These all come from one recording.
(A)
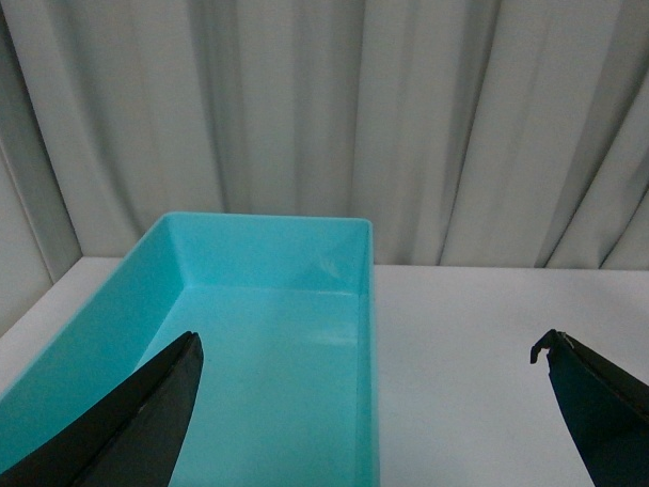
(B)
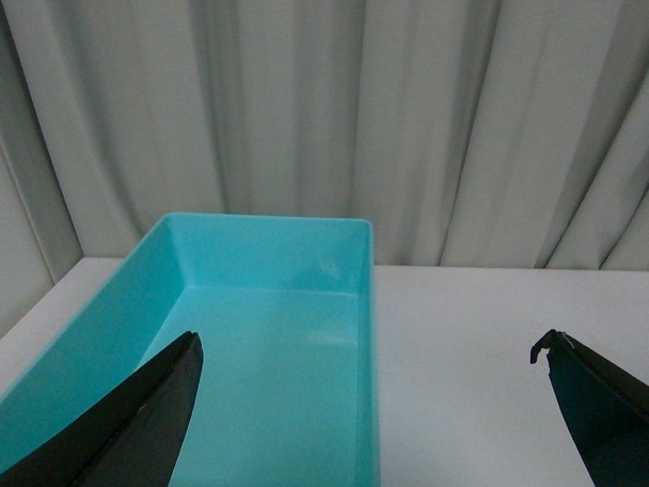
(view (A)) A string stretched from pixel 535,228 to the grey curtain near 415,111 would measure 224 millimetres.
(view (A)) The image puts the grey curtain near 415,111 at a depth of 466 millimetres.
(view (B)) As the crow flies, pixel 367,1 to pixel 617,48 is 259 millimetres.
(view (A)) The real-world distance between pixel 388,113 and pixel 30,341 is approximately 464 millimetres.
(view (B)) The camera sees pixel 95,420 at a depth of 70 millimetres.
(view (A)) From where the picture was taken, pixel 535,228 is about 541 millimetres away.
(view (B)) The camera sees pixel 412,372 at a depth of 428 millimetres.
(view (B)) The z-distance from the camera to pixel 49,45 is 431 millimetres.
